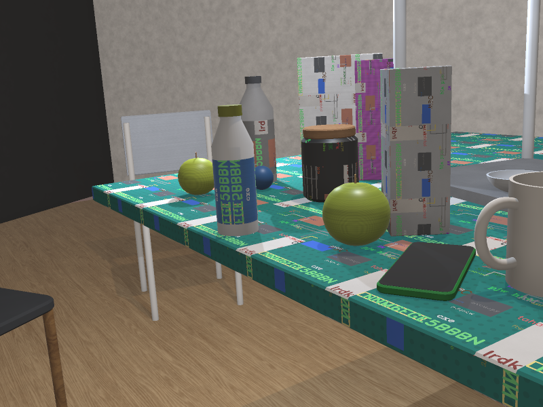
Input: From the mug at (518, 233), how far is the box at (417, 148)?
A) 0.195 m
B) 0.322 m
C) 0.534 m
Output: A
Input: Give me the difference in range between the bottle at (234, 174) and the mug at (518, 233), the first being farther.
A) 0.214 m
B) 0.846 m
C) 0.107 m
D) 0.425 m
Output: A
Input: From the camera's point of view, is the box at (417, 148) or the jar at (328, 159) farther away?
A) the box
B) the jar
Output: B
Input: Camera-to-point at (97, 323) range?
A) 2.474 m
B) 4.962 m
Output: A
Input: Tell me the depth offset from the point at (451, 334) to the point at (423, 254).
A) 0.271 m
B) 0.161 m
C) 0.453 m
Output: B
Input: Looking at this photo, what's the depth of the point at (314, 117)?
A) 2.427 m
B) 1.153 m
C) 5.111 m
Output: B
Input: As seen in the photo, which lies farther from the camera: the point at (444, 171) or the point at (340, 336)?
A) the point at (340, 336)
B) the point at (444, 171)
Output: A
